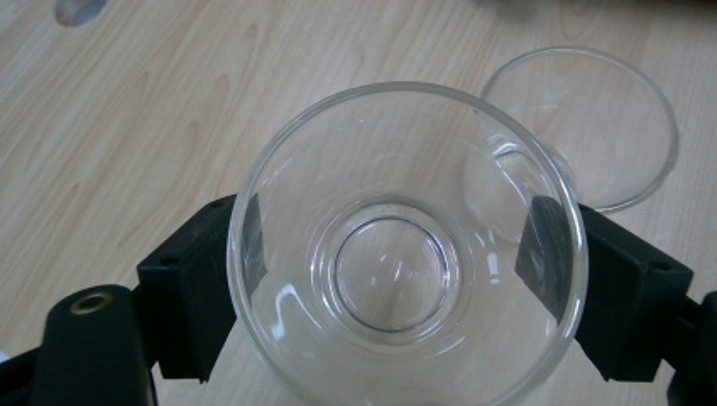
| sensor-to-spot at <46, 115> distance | 28 cm |
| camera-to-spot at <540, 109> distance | 23 cm |
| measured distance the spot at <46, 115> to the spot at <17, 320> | 15 cm |
